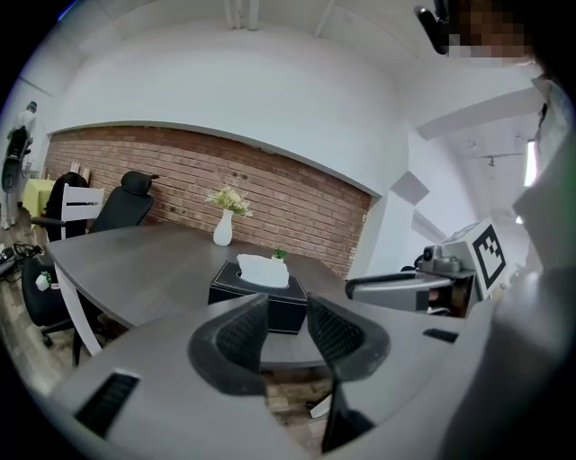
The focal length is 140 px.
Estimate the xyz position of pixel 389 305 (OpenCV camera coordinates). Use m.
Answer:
(0.095, 0.071, 0.101)

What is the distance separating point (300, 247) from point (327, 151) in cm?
72.5

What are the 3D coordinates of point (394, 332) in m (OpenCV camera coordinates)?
(0.344, 0.334, 0.309)

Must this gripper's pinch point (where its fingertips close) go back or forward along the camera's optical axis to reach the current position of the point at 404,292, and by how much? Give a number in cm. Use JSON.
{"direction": "back", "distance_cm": 1.8}

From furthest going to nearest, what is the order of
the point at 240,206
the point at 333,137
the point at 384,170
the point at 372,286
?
the point at 384,170, the point at 333,137, the point at 240,206, the point at 372,286

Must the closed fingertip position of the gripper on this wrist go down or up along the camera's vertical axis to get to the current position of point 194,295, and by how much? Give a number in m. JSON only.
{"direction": "down", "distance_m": 0.110}

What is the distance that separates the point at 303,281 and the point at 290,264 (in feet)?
0.64

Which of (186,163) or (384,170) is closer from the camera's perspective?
(186,163)

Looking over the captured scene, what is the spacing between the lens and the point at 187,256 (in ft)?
1.48

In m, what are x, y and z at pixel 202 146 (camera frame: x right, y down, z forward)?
(-0.613, -0.594, 0.779)

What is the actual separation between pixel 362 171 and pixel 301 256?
2.641ft

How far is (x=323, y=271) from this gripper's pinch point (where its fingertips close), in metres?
0.75

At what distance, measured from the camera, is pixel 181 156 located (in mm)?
754

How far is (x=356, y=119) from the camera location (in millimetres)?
854

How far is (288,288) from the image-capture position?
0.29 metres

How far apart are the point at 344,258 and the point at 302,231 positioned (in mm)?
462

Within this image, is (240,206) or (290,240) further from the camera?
(290,240)

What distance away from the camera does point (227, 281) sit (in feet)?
0.80

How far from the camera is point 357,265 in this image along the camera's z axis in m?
1.07

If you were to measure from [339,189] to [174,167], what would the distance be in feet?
4.17

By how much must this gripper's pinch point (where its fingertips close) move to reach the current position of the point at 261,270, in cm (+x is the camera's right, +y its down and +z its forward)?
(-7.0, 4.0, 19.0)

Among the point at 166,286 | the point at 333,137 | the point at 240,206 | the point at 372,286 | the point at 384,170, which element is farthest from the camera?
the point at 384,170

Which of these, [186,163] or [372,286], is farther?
[186,163]

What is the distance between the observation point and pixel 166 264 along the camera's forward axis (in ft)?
1.12

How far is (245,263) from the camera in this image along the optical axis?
0.29 meters

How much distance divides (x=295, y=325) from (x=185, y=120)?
1.22m

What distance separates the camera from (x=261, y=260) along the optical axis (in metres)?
0.33
